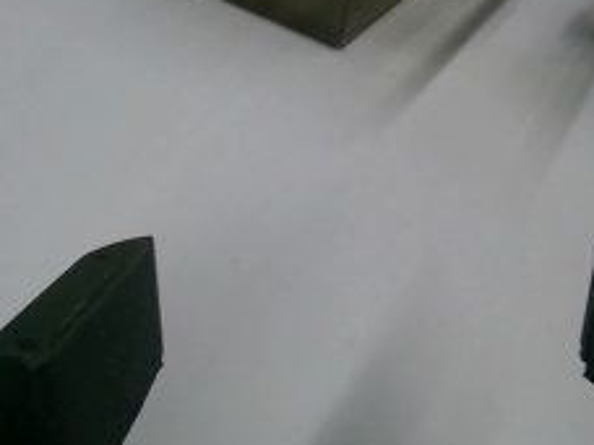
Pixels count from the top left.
As seen in the photo, which lies farther from the camera: pixel (x=535, y=264) or pixel (x=123, y=11)?
A) pixel (x=535, y=264)
B) pixel (x=123, y=11)
B
As seen in the photo, which lies farther from the camera: pixel (x=319, y=100) or pixel (x=584, y=258)?
A) pixel (x=584, y=258)
B) pixel (x=319, y=100)
B
As seen in the photo, which lies farther from the camera: pixel (x=449, y=58) or pixel (x=496, y=420)?
A) pixel (x=449, y=58)
B) pixel (x=496, y=420)
A
